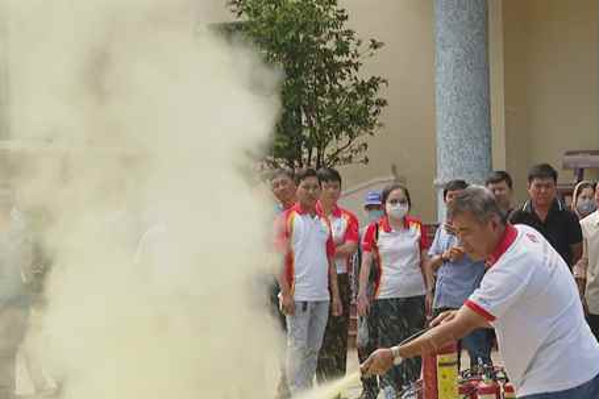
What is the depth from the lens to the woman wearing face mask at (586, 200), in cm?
1820.3
